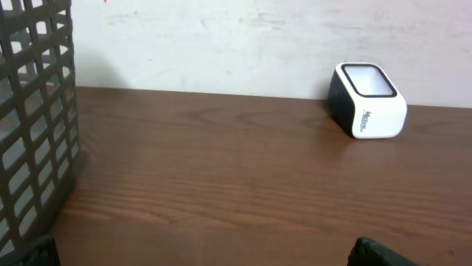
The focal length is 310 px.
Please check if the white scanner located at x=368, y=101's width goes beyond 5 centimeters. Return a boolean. True
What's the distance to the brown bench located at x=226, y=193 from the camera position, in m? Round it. 0.36 meters
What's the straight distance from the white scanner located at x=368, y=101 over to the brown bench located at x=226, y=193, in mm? 269 millimeters
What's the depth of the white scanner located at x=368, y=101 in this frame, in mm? 454 millimeters
